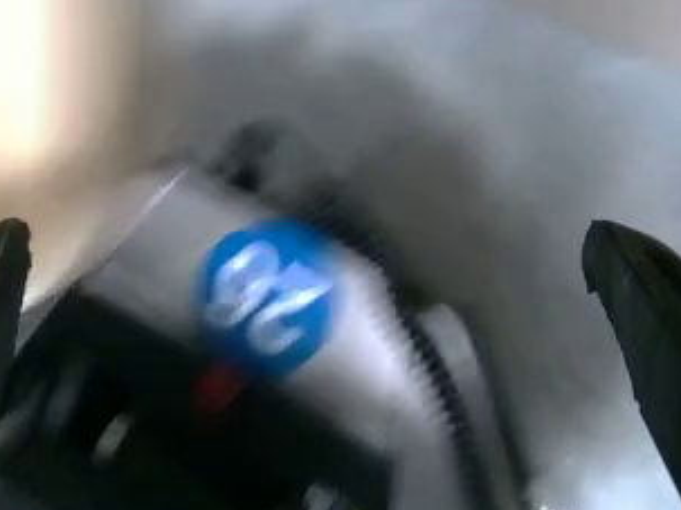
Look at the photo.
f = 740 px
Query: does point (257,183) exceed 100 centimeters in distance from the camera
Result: no
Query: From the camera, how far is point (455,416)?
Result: 45.5 centimeters
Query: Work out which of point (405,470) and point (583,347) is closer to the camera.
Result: point (405,470)
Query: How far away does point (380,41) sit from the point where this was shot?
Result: 66.4 centimeters
